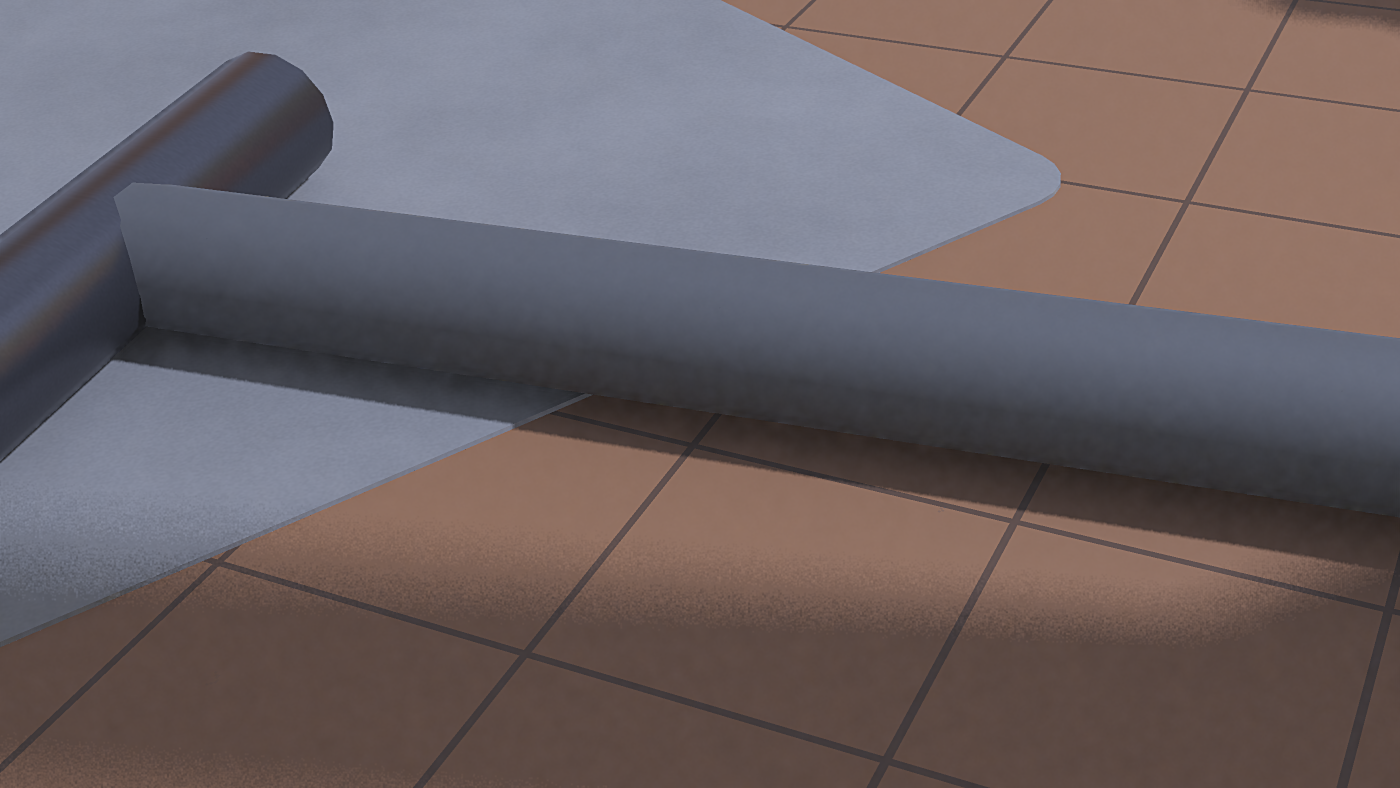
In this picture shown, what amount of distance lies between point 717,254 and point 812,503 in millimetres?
42

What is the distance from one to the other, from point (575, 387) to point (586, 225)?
6.4 cm

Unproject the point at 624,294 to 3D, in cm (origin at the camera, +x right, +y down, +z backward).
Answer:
(-1.1, -1.5, -28.3)

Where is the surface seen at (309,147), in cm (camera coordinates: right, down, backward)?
(-7.5, -4.7, -35.6)

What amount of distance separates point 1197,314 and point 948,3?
0.600 feet

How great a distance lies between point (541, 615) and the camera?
0.259 meters

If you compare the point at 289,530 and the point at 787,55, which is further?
the point at 787,55

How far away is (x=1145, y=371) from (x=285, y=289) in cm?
13.6

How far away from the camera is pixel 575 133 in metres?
0.383

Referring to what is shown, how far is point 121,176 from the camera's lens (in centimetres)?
31.8

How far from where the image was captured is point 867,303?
27.4 centimetres

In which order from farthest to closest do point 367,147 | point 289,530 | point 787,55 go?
1. point 787,55
2. point 367,147
3. point 289,530

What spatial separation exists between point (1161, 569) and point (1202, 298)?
0.245 ft

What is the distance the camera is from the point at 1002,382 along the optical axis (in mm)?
265

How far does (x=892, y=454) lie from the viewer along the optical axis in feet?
0.937

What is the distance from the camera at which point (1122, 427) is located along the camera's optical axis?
0.261 metres

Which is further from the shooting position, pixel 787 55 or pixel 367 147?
pixel 787 55

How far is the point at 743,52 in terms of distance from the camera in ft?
1.354

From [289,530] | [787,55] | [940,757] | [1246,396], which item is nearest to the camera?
[940,757]

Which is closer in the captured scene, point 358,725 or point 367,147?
point 358,725

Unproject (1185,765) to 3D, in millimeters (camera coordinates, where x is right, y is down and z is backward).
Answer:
(60, 46, -229)

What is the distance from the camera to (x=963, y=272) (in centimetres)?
33.0

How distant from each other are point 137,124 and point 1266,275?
234mm
